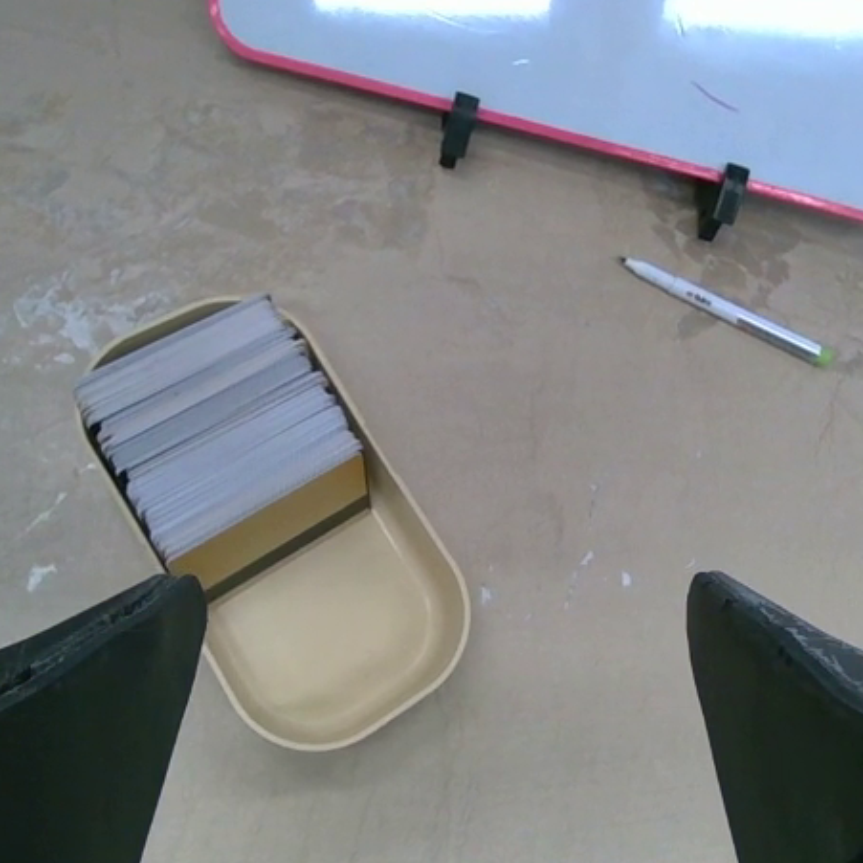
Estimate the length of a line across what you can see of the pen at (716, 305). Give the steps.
Actual span ≈ 13.0 cm
Opposite edges: (623, 262), (831, 360)
Span in the image = √((831 - 623)² + (360 - 262)²) = 230 px
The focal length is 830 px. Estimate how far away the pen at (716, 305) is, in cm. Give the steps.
Distance = focal length × actual span / span in the image = 830 × 13.0 / 230 = 46.9 cm
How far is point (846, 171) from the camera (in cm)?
44.5
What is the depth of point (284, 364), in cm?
33.2
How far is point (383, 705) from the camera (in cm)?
35.5
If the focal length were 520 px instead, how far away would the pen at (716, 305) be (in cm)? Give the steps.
Distance = focal length × actual span / span in the image = 520 × 13.0 / 230 = 29.4 cm
